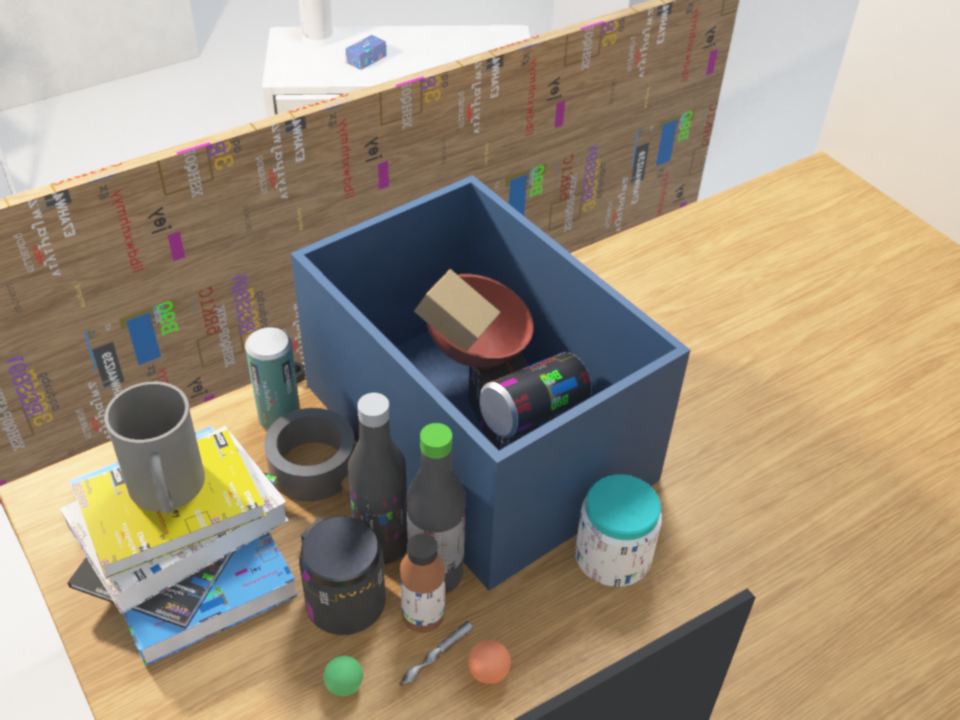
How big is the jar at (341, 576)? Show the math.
Physical size ~ 12.3 cm
Edge pixels: (338, 517), (345, 634)
Size in the image = sqrt((345 - 338)**2 + (634 - 517)**2) = 117 px
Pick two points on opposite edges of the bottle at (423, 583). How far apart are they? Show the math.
Physical size ~ 4.3 cm
Edge pixels: (401, 583), (444, 583)
Size in the image = 444 - 401 = 43 px
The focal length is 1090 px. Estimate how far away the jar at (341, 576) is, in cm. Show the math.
Depth = focal length * physical size / size in the image = 1090 * 12.3 / 117 = 114.6 cm
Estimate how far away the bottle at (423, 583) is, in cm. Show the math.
Depth = focal length * physical size / size in the image = 1090 * 4.3 / 43 = 109.0 cm
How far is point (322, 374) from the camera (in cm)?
132.7
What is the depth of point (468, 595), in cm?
118.2
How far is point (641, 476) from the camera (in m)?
1.261
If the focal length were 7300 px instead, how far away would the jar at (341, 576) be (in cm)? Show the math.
Depth = focal length * physical size / size in the image = 7300 * 12.3 / 117 = 767.4 cm
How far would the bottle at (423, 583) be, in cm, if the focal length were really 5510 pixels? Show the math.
Depth = focal length * physical size / size in the image = 5510 * 4.3 / 43 = 551.0 cm
